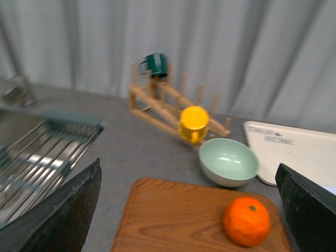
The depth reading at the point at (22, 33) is 73.7 cm.
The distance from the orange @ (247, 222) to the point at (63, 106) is 66.8 cm.
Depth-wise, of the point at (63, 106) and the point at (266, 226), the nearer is the point at (266, 226).
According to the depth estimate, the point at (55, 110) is 68.4 cm from the camera.
